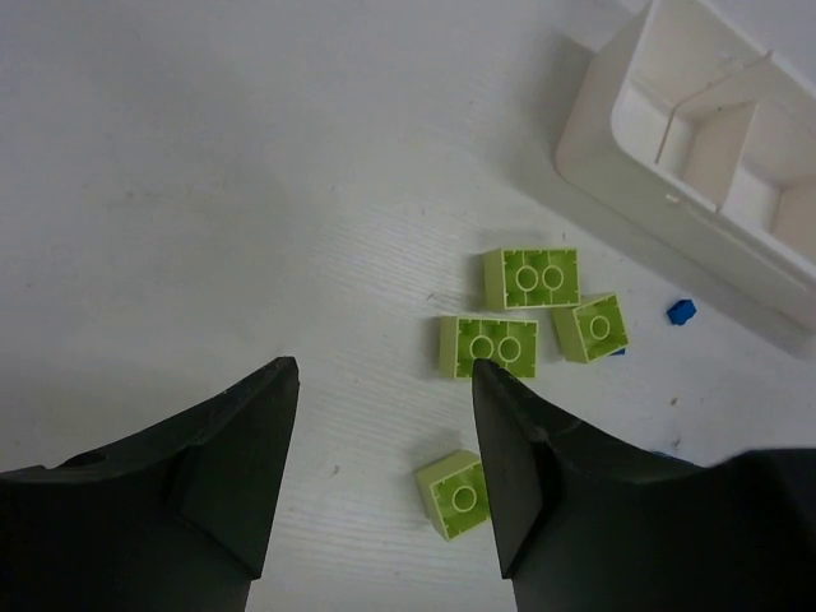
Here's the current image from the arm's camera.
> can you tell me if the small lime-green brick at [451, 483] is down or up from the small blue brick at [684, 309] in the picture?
down
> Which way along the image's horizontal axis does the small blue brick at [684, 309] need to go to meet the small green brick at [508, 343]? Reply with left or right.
left
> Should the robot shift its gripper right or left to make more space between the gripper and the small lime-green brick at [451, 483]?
left
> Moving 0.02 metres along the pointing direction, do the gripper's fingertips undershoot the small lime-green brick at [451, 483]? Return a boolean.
false
